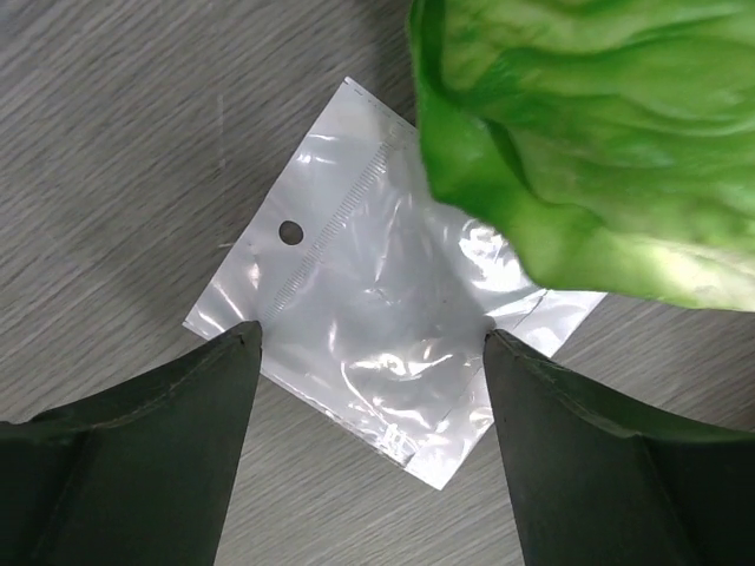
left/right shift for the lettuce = Right: 4.1 cm
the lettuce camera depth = 8.5 cm
